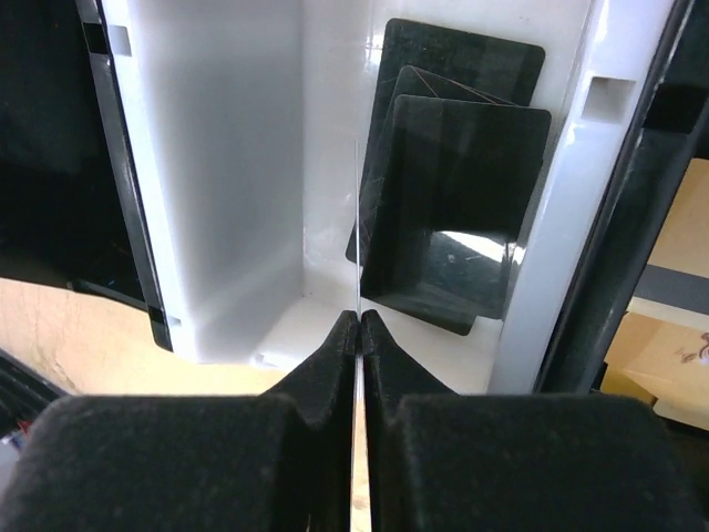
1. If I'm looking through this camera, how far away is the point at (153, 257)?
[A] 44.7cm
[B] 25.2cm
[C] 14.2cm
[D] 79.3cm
C
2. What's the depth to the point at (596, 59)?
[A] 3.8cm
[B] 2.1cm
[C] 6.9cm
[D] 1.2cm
C
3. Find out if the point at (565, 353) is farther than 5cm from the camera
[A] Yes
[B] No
A
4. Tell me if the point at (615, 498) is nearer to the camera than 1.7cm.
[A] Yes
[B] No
B
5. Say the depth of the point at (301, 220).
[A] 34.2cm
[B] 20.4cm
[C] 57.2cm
B
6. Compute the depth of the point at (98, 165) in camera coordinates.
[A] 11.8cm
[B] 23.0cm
B
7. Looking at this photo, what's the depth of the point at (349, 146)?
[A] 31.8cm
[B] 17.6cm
B
